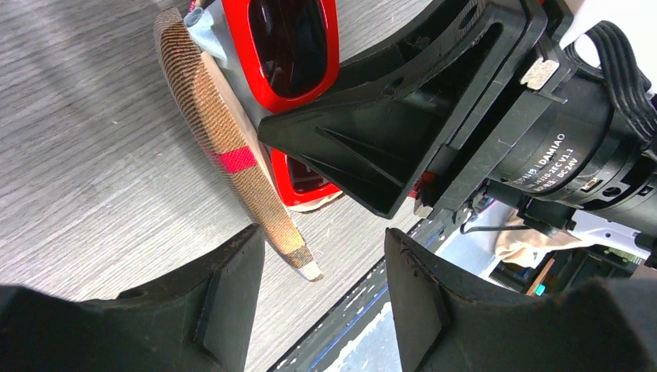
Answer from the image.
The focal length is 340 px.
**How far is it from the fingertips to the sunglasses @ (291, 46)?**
86 mm

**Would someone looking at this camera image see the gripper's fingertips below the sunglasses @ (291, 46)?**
yes

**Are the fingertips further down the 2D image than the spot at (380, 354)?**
no

